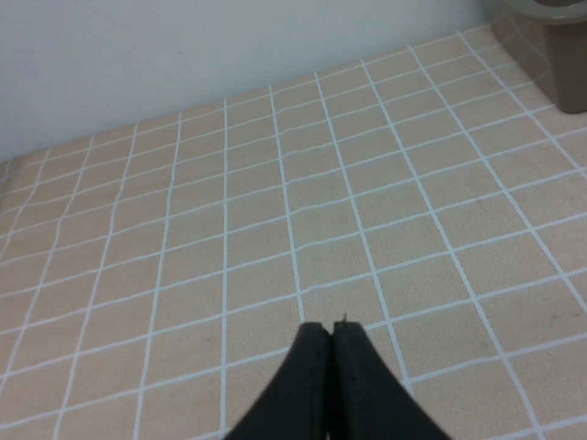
1. Estimate how far from the lens the surface at 421,338 is. In mm, please. Tell me briefly.
The camera is 285 millimetres from the surface at 421,338.
2. Estimate how far from the lens the surface at 386,315 is. In mm, please. Tell me briefly.
The camera is 303 millimetres from the surface at 386,315.
3. Estimate how far from the lens the surface at 394,341 is. In mm, please. Tell me briefly.
The camera is 289 millimetres from the surface at 394,341.
